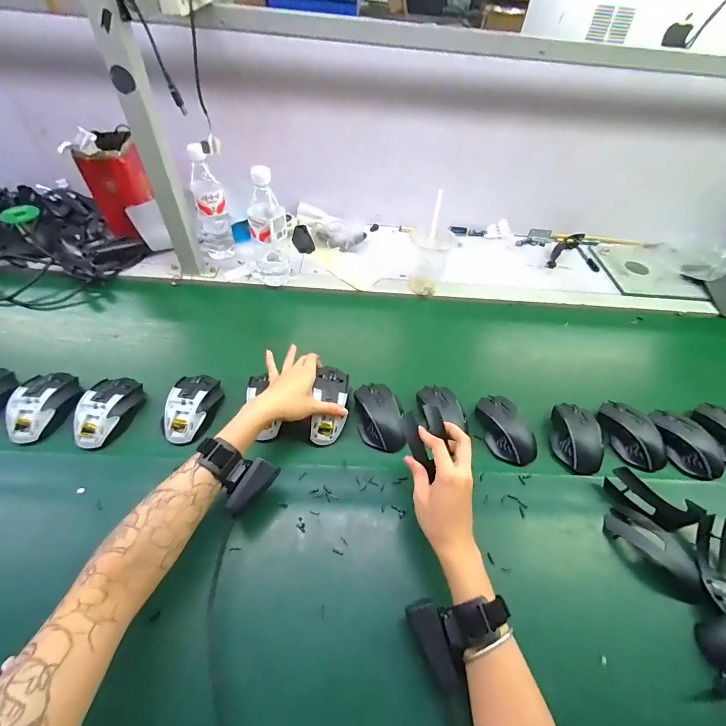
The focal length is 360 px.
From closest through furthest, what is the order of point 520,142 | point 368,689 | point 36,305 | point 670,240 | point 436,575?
1. point 368,689
2. point 436,575
3. point 36,305
4. point 520,142
5. point 670,240

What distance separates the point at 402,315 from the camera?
3.054 ft

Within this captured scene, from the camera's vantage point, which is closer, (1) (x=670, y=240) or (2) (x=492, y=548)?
(2) (x=492, y=548)

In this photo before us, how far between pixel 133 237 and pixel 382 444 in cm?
68.4

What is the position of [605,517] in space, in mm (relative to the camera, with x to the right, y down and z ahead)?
(335, 214, 502)

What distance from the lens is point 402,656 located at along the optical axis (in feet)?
1.25

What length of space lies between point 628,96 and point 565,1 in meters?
0.26

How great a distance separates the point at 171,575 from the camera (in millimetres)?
421

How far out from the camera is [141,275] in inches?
31.30

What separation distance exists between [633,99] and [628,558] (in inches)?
33.78

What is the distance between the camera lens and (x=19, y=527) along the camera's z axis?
0.44 m

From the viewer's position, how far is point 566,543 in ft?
1.56

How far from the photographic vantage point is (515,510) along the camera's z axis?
49.6cm

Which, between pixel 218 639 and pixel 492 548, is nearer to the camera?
pixel 218 639

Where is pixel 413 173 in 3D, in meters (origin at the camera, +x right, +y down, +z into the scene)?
(0.125, -0.473, 0.903)

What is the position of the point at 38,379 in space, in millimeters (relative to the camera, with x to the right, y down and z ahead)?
(-501, 26, 560)

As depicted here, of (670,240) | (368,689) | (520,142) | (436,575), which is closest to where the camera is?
(368,689)

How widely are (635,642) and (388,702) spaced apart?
0.959 ft

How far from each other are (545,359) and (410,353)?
0.32m

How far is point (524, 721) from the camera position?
1.044 ft

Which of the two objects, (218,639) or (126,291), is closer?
(218,639)

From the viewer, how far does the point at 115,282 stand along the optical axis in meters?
0.75

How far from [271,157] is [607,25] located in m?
0.79
